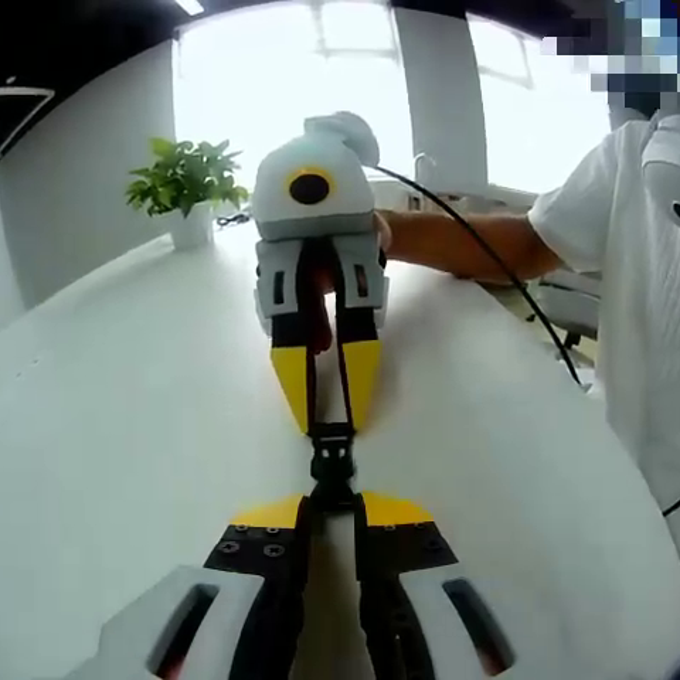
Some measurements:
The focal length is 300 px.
### Tell me the width of the small black plastic buckle in the real world. Answer in a sentence.
Edge to edge, the small black plastic buckle spans 0.021 m.

### Compute the depth of the potted plant in camera coordinates. Answer in a sentence.
The camera sees the potted plant at a depth of 0.652 m.

### Please tell me the depth of the small black plastic buckle as seen from the camera. Answer in a sentence.
The range from the camera to the small black plastic buckle is 0.138 m.

### Give an estimate of the distance between the small black plastic buckle at <332, 468> and the potted plant at <187, 177>. Answer in a sentence.
The real-world distance between the small black plastic buckle at <332, 468> and the potted plant at <187, 177> is approximately 0.830 m.

